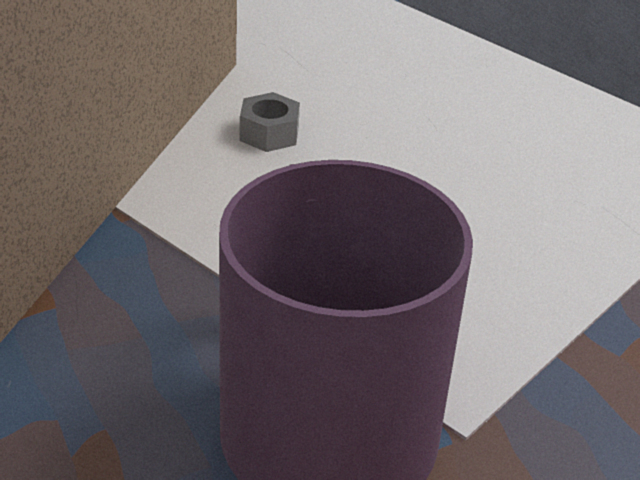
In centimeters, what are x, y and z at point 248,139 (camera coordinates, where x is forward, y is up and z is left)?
(63.1, 5.6, 4.0)

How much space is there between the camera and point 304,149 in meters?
0.633

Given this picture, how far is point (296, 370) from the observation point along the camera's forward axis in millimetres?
389

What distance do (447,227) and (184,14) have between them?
0.810 ft

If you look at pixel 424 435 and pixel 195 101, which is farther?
pixel 195 101

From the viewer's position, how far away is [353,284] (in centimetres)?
47.5

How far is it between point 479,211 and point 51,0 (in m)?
0.247

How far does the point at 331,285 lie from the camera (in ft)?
1.562

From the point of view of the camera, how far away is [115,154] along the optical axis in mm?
567

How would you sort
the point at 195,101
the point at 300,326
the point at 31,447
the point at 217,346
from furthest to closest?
the point at 195,101, the point at 217,346, the point at 31,447, the point at 300,326

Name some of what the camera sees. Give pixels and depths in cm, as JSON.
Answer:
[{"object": "nut", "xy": [269, 121], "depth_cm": 62.2}]

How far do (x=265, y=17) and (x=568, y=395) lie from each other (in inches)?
14.45

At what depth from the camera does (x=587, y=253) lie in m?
0.573

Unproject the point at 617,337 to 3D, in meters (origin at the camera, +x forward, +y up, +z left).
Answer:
(0.527, -0.045, -0.139)

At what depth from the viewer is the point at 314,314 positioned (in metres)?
0.370

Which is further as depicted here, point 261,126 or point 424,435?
point 261,126

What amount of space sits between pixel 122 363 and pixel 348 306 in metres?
0.103

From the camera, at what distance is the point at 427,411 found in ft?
1.371
